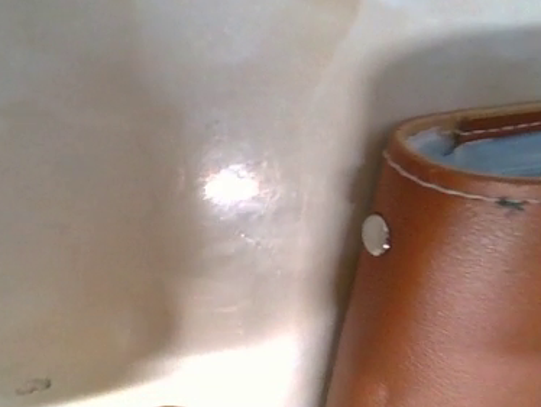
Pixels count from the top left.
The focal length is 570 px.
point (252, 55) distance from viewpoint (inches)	3
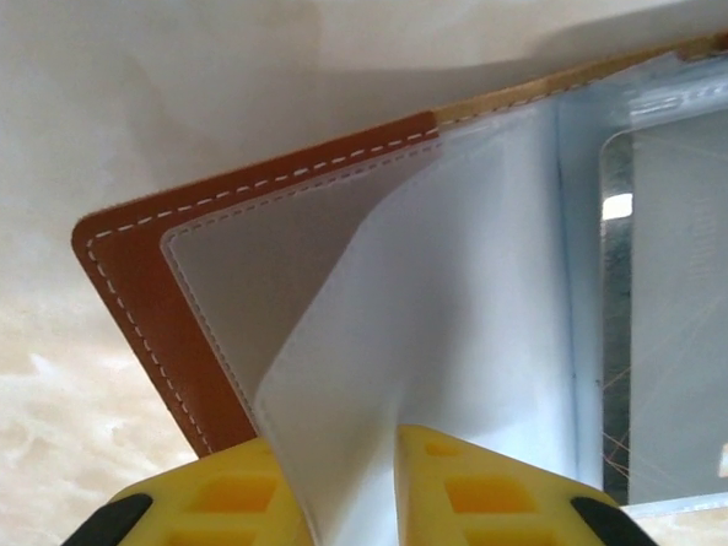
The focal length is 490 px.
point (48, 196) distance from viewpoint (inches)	4
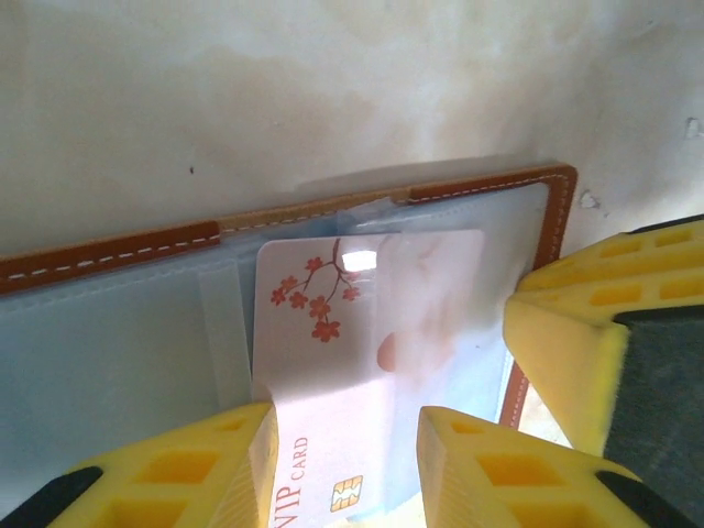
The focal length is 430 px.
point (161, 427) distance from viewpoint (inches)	4
